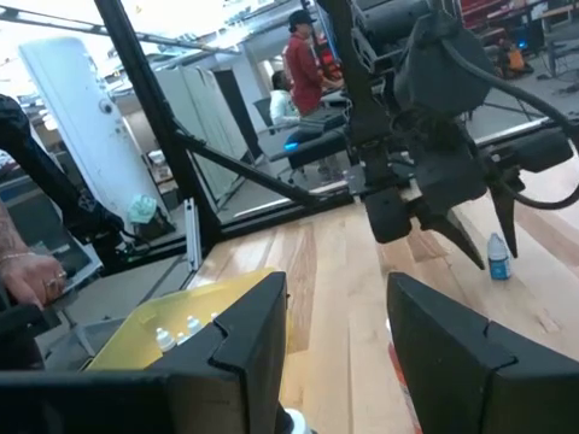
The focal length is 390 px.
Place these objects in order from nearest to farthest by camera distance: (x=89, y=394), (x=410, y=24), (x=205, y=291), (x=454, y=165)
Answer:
(x=89, y=394), (x=454, y=165), (x=410, y=24), (x=205, y=291)

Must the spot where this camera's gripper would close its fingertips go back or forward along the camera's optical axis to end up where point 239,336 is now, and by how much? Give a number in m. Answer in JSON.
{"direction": "back", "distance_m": 0.041}

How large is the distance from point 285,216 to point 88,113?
2663 mm

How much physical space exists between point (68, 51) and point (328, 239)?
2.95 meters

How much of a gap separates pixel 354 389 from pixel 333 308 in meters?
0.13

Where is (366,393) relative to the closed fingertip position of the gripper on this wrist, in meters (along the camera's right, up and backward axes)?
(0.049, -0.124, -0.205)

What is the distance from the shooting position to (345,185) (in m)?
0.80

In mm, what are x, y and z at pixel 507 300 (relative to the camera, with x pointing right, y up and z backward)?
(202, -78, -355)

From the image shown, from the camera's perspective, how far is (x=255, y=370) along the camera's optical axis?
6.6 cm

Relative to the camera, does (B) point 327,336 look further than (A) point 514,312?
Yes

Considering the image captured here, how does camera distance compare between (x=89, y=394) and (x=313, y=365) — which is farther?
(x=313, y=365)

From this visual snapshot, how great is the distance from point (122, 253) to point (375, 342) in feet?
2.13

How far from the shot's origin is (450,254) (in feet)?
1.50

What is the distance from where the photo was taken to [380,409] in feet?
0.97

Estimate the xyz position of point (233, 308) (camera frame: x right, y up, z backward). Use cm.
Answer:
(-1.2, -1.9, -8.1)

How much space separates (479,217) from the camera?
1.693 feet

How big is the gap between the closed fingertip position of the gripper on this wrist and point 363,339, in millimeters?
292

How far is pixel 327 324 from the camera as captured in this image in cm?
41.8

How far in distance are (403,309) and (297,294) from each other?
419 millimetres

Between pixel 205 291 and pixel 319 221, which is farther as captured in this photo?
pixel 319 221

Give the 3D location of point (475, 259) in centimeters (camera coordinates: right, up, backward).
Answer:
(19.1, -4.4, -39.3)

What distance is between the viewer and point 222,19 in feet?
13.64

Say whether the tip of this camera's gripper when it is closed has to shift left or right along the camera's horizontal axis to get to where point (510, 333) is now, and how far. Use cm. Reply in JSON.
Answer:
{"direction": "right", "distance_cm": 2.6}

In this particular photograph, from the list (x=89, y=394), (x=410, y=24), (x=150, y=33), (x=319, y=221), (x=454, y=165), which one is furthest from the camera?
(x=150, y=33)

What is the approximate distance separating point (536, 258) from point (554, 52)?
4.45m

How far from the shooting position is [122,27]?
2.243ft

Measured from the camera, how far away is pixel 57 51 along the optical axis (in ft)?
8.99
